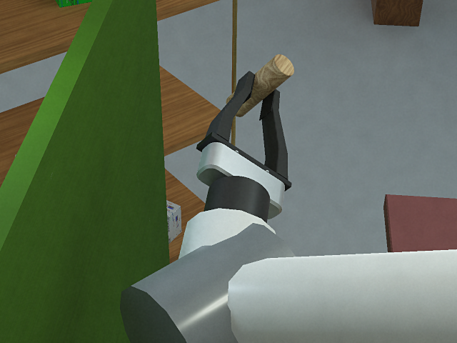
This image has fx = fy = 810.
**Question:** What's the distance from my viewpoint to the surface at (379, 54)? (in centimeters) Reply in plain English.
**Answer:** The surface at (379, 54) sits about 300.5 cm away.

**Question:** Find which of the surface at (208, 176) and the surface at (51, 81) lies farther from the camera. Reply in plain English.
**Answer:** The surface at (51, 81) is further.

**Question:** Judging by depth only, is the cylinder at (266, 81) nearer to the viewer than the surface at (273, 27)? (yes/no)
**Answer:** yes

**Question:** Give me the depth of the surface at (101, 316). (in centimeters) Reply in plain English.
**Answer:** The depth is 85.0 cm.

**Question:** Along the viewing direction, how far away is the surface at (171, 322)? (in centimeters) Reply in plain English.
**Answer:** Approximately 54.9 cm.

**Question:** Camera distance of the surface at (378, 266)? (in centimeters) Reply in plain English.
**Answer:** It's roughly 52.2 cm from the lens.

